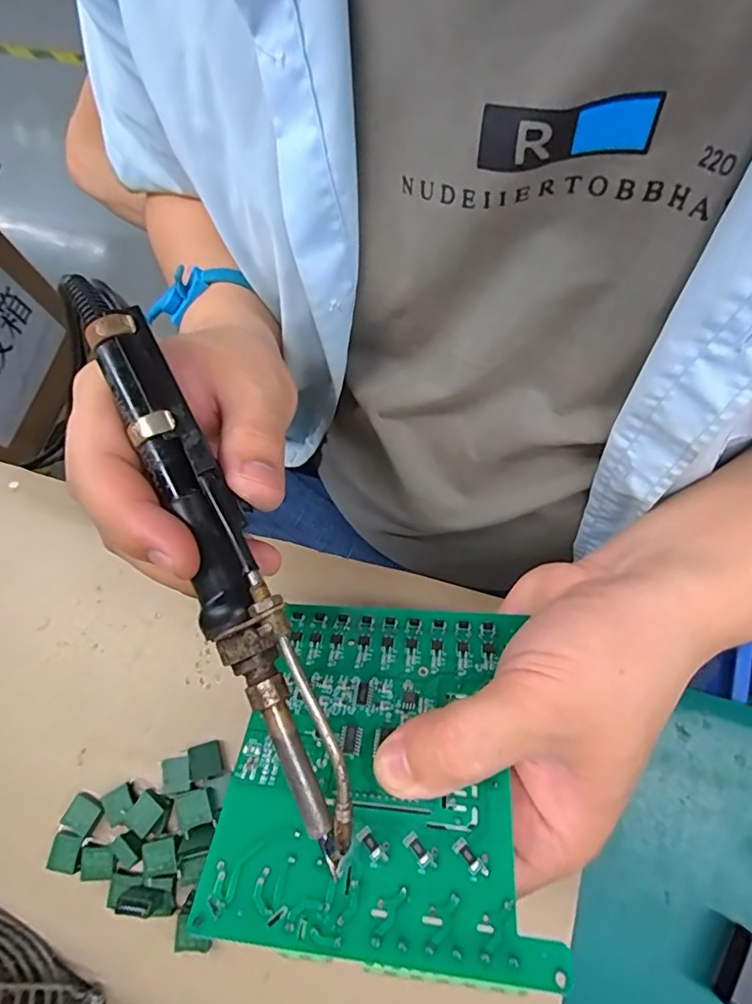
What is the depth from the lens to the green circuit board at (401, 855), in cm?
19.0
